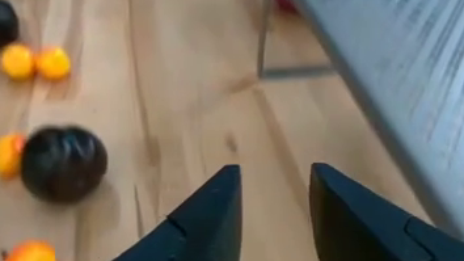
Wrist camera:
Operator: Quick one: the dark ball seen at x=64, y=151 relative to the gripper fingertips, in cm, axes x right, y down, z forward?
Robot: [-13.3, 0.6, 18.1]
